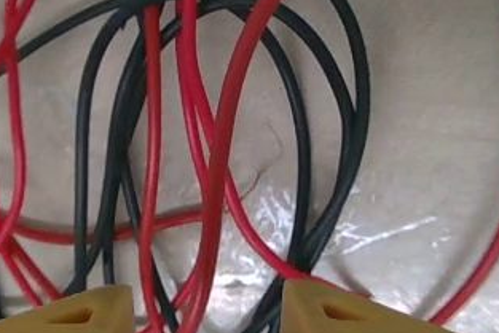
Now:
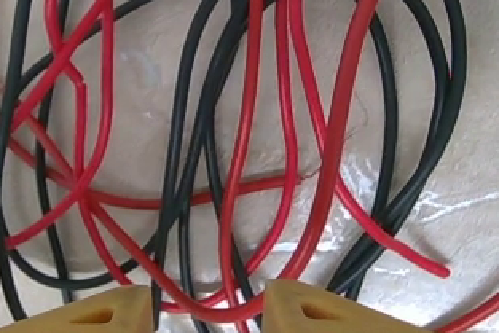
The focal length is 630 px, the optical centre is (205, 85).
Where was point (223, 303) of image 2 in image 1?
out of view
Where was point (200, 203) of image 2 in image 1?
[121, 239]
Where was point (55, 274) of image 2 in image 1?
out of view
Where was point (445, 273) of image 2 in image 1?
hidden
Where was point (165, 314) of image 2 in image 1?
out of view
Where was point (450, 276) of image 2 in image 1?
hidden
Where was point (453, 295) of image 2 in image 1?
hidden
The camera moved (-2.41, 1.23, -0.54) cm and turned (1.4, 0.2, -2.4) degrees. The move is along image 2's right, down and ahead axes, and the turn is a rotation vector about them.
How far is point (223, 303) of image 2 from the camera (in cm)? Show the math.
Match in image 1: out of view, so can't triangulate
Depth: about 18.3 cm
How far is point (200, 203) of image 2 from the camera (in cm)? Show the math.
Match in image 1: (121, 239)
Lens distortion: small
With the camera's turn undone = (121, 239) rotated by (-1.4, -0.2, 2.4) degrees = (111, 252)
Disparity in x = 111 - 200 = -89 px
Pixels from centre = 111 - 205 = -94 px
Depth = (focal length * move right - pixels from centre * move ahead) / disparity = (630 * (-2.41) - (-94) * (-0.54)) / (-89) = (-1518.3 - 50.76) / (-89) = -1569.06 / (-89) = 17.6 cm
